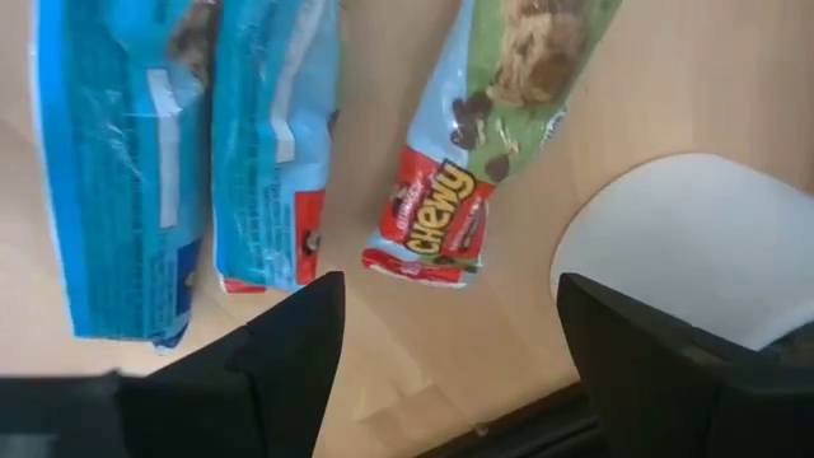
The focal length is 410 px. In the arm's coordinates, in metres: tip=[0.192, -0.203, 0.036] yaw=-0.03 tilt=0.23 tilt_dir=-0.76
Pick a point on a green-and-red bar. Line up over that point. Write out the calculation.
Green-and-red bar: at (490, 141)
Spot straight below the gripper: (424, 243)
Offset right in the picture ≈ 0.017 m
Offset up in the picture ≈ 0.034 m
Picture right, in the arm's axes = (cos(yaw), sin(yaw)) = (cos(-0.03), sin(-0.03)) = (1.000, -0.030)
Picture up, in the arm's axes = (-sin(yaw), cos(yaw)) = (0.030, 1.000)
Move = offset right × picture right + offset up × picture up = 0.017 × (1.000, -0.030) + 0.034 × (0.030, 1.000) = (0.018, 0.033) m
Target = tip + move = (0.192, -0.203) + (0.018, 0.033) = (0.210, -0.170) m
Length of the move = √(0.018² + 0.033²) = 0.038 m
Lined up before moving (within 0.02 m)? 0.038 ≥ 0.02, so no
